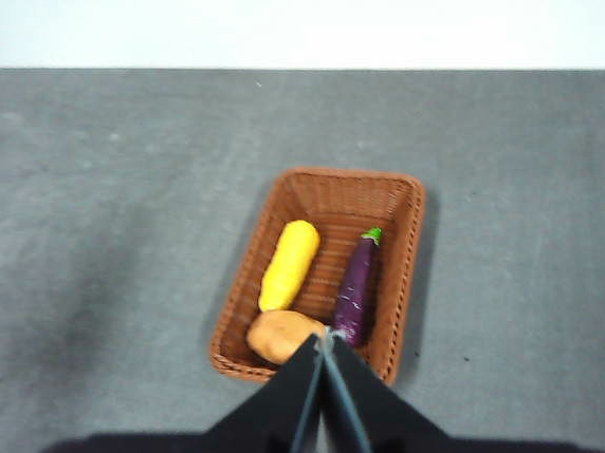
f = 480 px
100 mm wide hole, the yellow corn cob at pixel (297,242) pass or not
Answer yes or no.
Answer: yes
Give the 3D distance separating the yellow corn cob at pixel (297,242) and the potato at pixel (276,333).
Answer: 125 mm
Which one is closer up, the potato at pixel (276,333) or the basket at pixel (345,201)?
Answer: the potato
